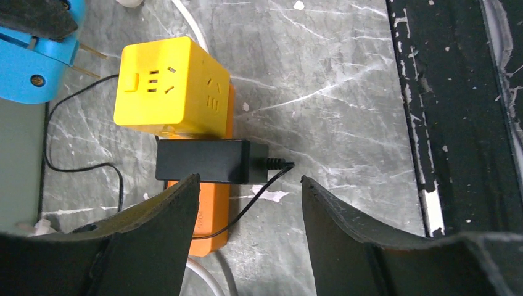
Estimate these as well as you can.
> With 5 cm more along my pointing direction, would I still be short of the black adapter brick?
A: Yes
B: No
B
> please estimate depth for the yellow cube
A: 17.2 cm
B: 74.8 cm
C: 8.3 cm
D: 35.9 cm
A
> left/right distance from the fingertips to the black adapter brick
1.6 cm left
